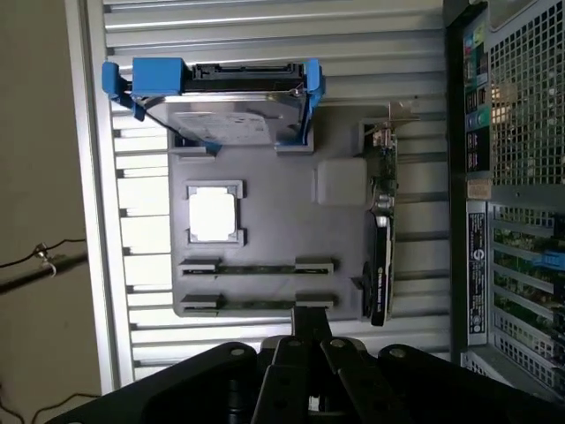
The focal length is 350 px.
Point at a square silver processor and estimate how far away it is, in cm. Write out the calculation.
Pixel: (213, 199)
Edge pixels: (215, 181), (215, 244)
Apparent span = 244 − 181 = 63 px
True span ≈ 6.0 cm
Depth = focal length × true span ÷ apparent span = 350 × 6.0 ÷ 63 = 33.3 cm
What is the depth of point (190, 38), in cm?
34.1
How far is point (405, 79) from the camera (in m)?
0.339
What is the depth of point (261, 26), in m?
0.339
